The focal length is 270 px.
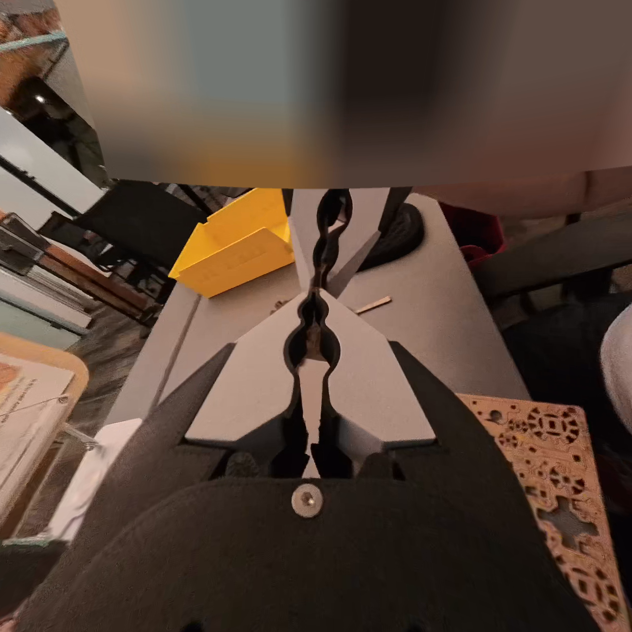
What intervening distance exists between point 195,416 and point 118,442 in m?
0.598

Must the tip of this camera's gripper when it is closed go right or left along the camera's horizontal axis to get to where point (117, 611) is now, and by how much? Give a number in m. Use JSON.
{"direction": "left", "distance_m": 0.028}

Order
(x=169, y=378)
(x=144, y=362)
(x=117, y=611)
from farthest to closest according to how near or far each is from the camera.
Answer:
(x=144, y=362) > (x=169, y=378) > (x=117, y=611)

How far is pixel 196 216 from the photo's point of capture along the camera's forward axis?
1.227 metres

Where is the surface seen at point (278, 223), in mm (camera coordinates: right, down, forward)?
(-99, -245, 698)

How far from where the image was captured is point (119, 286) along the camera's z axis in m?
2.761

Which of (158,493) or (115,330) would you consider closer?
(158,493)

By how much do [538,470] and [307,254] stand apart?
0.779 ft

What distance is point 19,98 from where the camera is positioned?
16.227ft

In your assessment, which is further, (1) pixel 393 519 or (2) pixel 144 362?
(2) pixel 144 362

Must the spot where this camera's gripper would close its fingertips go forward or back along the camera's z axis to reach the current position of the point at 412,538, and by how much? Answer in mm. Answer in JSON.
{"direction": "back", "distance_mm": 108}

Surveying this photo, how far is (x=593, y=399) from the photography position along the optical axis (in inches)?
11.61

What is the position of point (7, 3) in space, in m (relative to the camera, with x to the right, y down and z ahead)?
(-3.481, -3.529, 2.994)

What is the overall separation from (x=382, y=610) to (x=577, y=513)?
0.239 meters

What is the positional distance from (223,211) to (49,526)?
70.8cm

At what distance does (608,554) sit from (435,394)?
215mm

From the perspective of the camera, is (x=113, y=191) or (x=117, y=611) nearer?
(x=117, y=611)

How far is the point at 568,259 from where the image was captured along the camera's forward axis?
15.06 inches

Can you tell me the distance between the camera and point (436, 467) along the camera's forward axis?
0.193 feet

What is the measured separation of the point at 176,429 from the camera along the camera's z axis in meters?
0.067

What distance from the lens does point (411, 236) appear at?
39.3cm

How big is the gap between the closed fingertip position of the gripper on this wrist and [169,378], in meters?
0.521

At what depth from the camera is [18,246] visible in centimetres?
191.0

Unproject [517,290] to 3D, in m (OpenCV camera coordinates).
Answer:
(0.304, -0.039, 0.401)

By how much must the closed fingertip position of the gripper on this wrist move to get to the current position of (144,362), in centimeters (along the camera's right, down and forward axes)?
(-42.0, 12.9, 49.9)

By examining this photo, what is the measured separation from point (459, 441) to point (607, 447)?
1.118 feet

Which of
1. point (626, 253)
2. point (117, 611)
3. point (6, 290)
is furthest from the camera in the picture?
point (6, 290)
